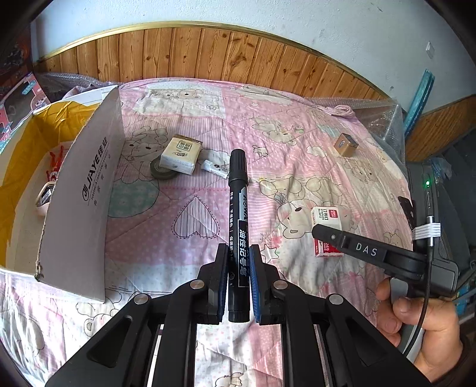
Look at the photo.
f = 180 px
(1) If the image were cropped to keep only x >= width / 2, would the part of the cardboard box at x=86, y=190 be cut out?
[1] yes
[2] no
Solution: 1
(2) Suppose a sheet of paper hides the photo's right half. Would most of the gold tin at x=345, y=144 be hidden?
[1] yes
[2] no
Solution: 1
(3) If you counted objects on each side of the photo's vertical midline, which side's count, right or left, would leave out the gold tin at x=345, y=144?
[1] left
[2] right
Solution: 1
